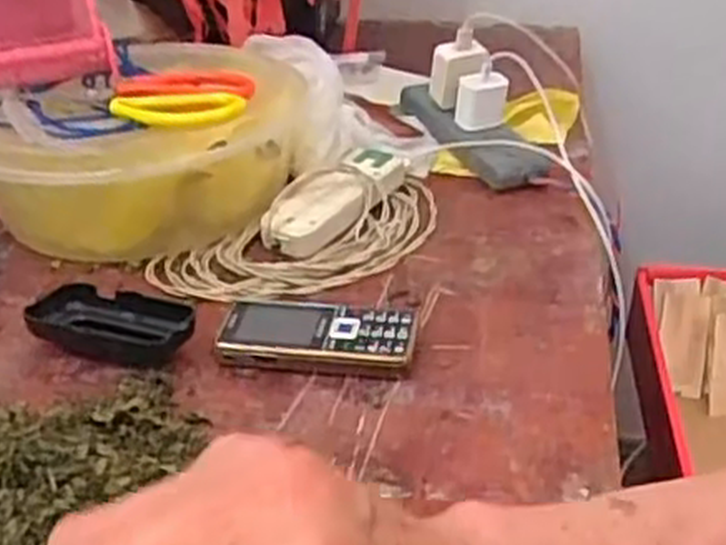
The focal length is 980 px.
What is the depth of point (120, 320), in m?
0.64
